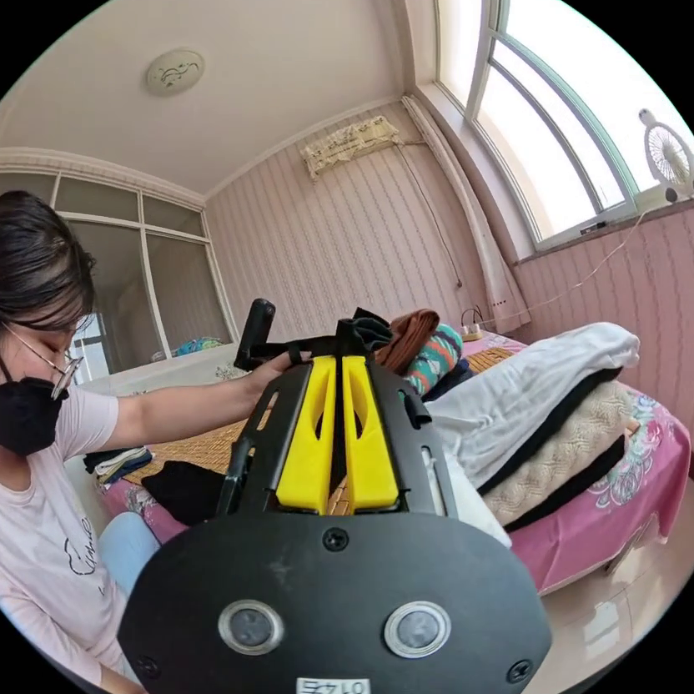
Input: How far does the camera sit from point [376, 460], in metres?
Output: 0.066
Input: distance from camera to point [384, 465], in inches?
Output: 2.5
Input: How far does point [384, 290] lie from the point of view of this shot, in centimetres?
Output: 212.9
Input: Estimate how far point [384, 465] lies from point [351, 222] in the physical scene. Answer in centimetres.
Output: 238.9
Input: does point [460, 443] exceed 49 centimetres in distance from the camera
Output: No
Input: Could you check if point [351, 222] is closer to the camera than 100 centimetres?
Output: No
